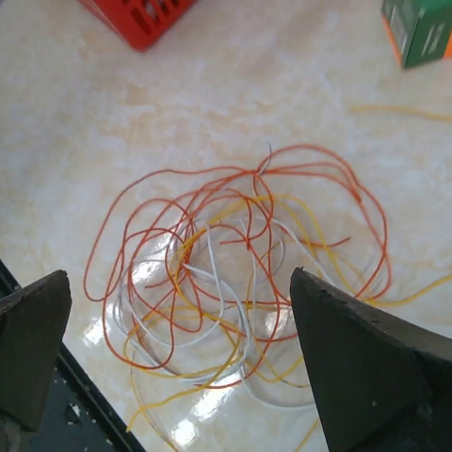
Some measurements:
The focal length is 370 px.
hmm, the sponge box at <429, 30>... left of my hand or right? right
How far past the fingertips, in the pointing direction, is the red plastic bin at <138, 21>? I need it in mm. 337
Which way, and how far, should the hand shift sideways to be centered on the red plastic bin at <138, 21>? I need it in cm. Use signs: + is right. -4.9
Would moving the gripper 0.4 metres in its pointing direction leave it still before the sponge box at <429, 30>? No
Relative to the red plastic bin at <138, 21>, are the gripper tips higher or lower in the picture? Lower
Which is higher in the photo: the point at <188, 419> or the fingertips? The fingertips
